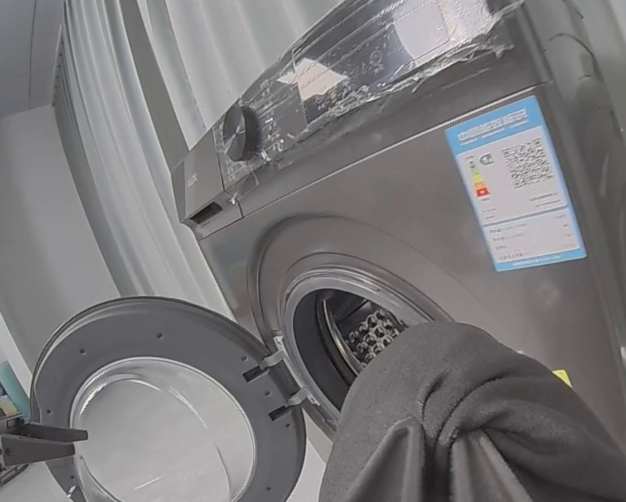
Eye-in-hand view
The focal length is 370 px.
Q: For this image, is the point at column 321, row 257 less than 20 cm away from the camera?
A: No
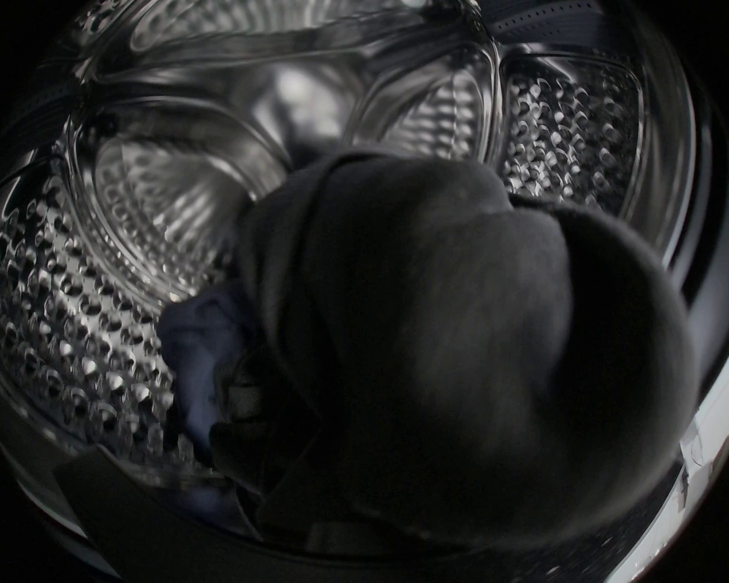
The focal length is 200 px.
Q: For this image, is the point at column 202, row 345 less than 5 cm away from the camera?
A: No
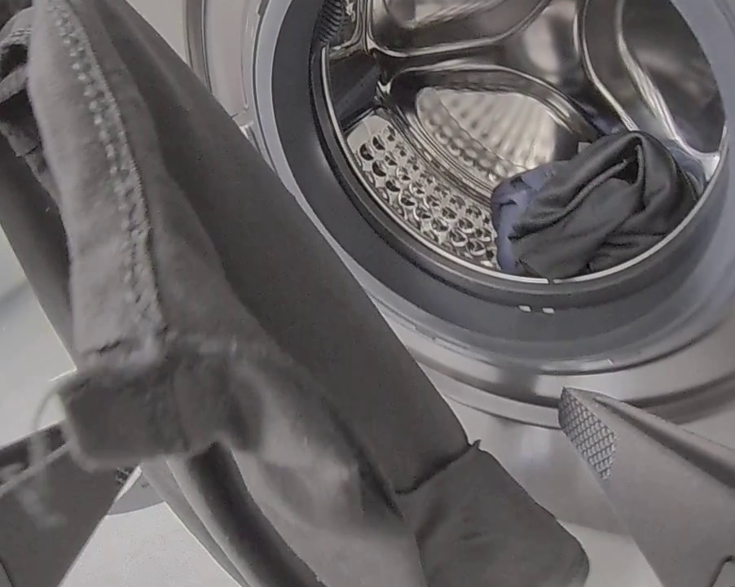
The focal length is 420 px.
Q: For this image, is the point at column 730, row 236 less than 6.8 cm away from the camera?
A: No
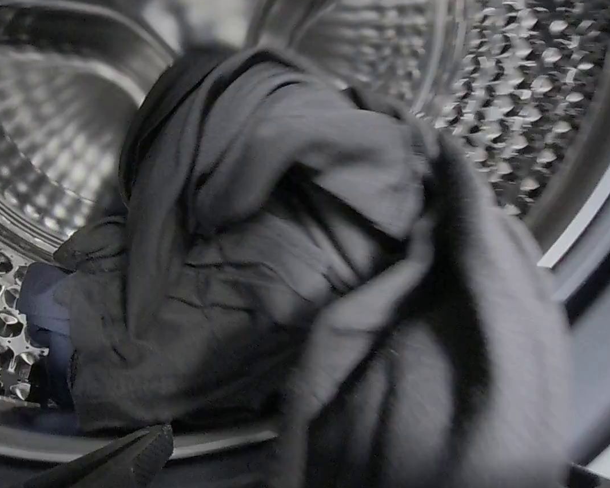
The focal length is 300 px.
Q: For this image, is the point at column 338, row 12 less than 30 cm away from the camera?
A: Yes
